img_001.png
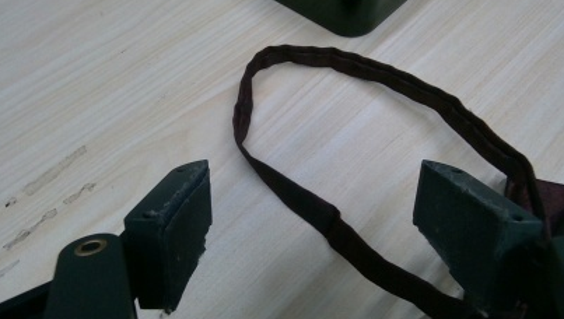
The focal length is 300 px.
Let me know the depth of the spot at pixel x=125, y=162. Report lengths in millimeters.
approx. 173 millimeters

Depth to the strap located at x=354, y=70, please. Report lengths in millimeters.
approx. 181 millimeters

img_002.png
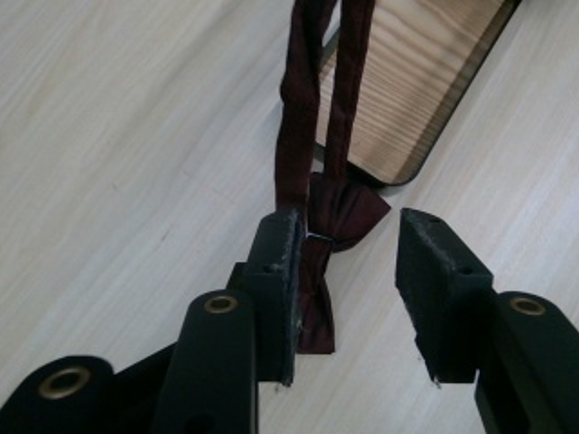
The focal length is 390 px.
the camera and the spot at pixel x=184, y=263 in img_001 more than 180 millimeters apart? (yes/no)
no

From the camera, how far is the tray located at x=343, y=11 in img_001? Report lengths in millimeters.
approx. 184 millimeters

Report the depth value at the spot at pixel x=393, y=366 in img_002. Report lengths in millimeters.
approx. 252 millimeters

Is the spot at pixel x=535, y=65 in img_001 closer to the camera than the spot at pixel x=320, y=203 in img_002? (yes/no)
yes

